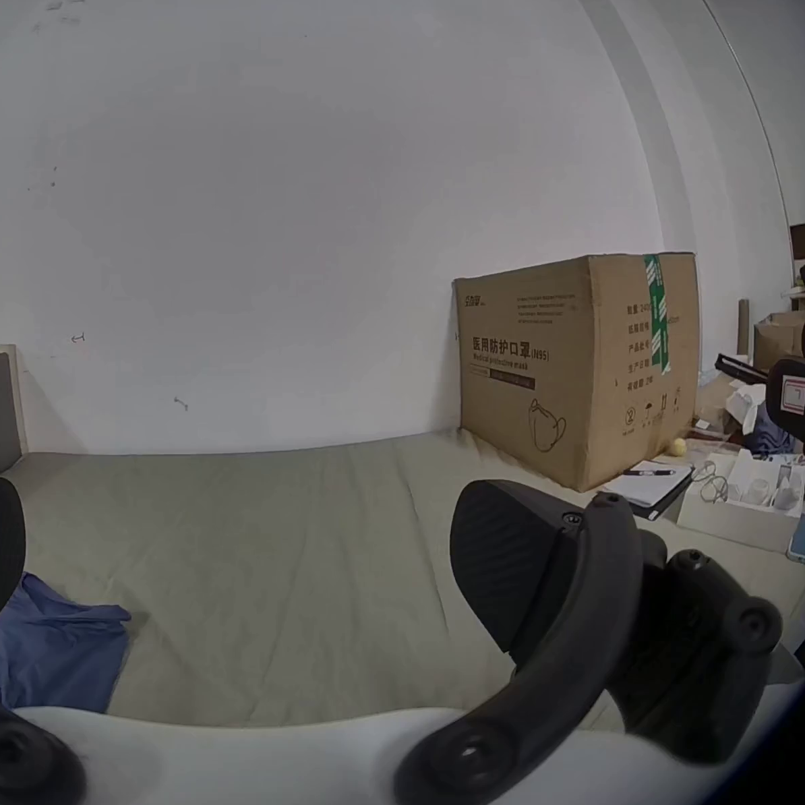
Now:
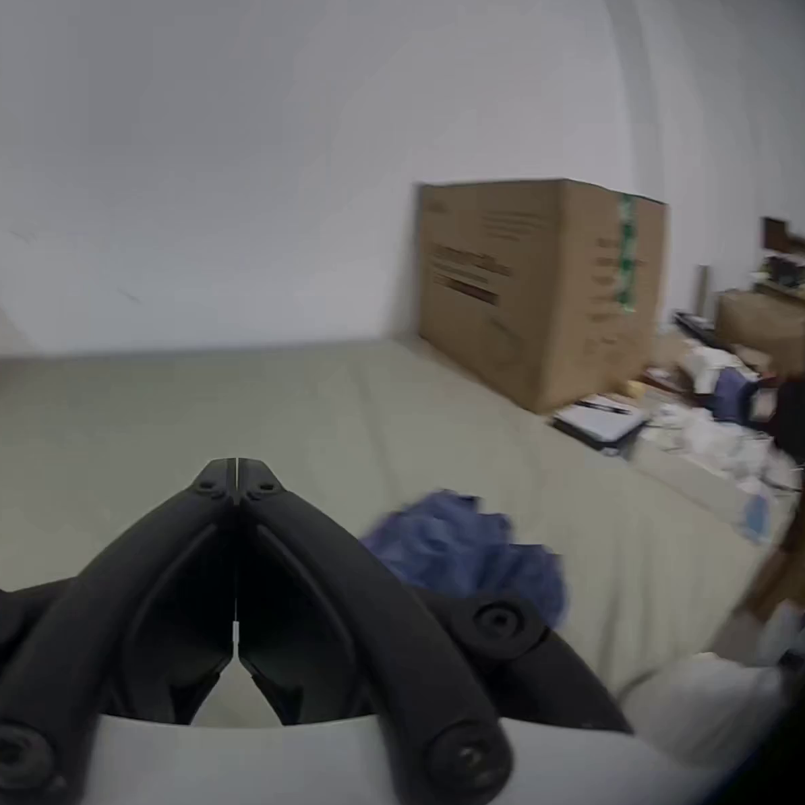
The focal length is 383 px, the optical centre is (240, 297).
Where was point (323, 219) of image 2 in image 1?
[363, 320]
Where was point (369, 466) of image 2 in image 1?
[415, 562]
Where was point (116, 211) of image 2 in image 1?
[163, 318]
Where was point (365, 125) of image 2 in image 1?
[397, 225]
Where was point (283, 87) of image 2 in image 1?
[318, 194]
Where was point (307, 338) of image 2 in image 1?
[352, 438]
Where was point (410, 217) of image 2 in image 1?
[451, 314]
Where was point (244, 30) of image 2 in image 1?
[277, 141]
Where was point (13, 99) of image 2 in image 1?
[64, 207]
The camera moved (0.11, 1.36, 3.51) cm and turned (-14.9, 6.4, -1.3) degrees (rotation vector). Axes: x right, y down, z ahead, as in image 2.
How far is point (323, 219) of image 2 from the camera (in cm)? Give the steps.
Same point in image 1: (363, 320)
Lens distortion: small
Corrected for the turn = (363, 320) rotated by (14.9, -6.4, 1.3) degrees = (319, 222)
Disparity in x = 319 - 323 = -4 px, too small to triangulate
Depth: about 115.1 cm
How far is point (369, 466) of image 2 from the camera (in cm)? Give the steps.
Same point in image 1: (415, 562)
Lens distortion: too large to triangulate
Depth: about 59.4 cm
